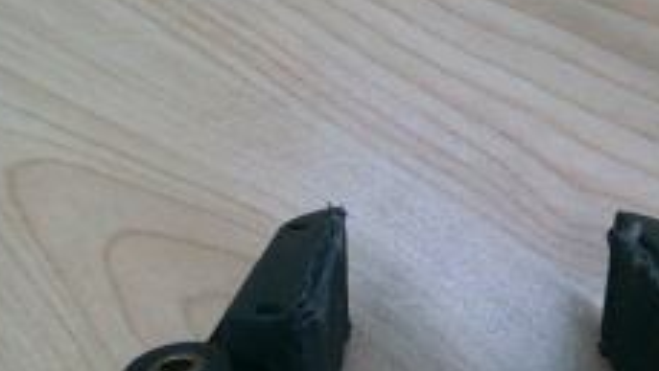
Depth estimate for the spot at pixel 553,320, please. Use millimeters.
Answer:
It's about 104 mm away.
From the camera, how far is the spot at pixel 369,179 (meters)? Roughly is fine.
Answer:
0.13 m from the camera.
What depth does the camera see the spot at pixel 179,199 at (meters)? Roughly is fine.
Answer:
Around 0.13 m.
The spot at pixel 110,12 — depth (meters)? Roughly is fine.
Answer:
Around 0.17 m.
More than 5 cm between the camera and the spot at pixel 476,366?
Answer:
Yes
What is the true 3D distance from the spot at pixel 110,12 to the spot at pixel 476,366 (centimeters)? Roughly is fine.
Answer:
About 12 cm, straight-line.
